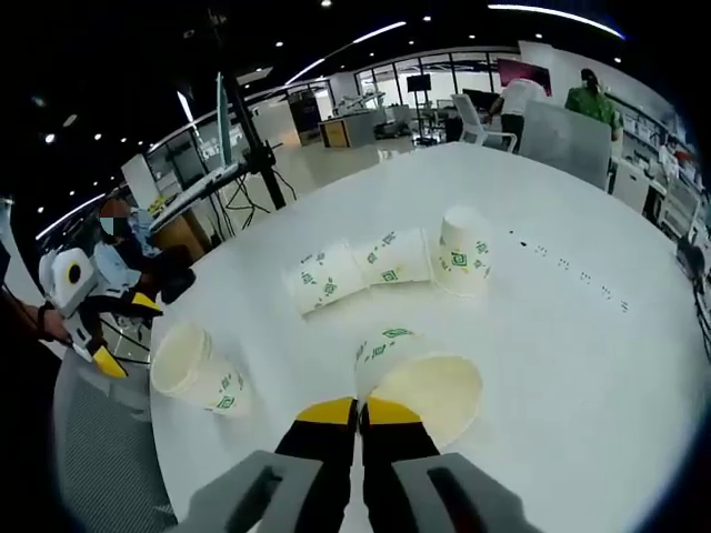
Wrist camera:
Question: i need the depth for the spot at pixel (164, 241)
Round it.
Answer: It's 117 cm away.

Question: Which one's nearer, the spot at pixel (511, 198) or the spot at pixel (251, 98)?
Answer: Pretty sure it's the spot at pixel (511, 198).

Question: Need depth of the spot at pixel (542, 251) from the camera. Round it.
Answer: Depth: 27 cm.

Question: I want to know how far the spot at pixel (181, 158) is from the camera. Round it.
Answer: 366 cm or so.

Question: how much behind the spot at pixel (411, 295) is the spot at pixel (336, 192)
Round it.
Answer: My estimate is 29 cm.

Question: Between the spot at pixel (251, 98) and the spot at pixel (336, 192), what's the distance? Round it.
Answer: About 581 cm apart.

Question: Taking depth into account, what's the distance between the spot at pixel (511, 198) and the spot at pixel (181, 158)? Round it.
Answer: Roughly 614 cm in a straight line.

